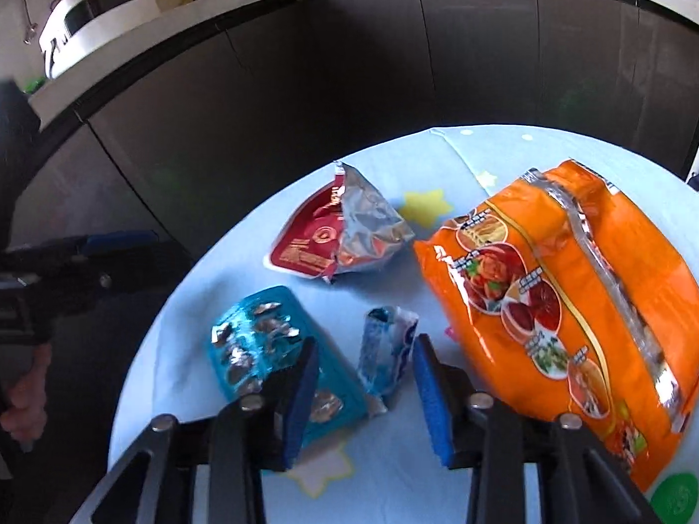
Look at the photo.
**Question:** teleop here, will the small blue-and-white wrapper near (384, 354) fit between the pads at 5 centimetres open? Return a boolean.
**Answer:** true

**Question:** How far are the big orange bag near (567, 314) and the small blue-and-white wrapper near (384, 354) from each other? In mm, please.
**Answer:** 77 millimetres

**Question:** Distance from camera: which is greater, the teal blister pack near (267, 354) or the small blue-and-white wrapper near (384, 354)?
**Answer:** the teal blister pack

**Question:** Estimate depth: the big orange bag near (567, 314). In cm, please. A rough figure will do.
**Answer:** 10 centimetres

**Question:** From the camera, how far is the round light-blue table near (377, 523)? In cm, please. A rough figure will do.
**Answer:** 10 centimetres

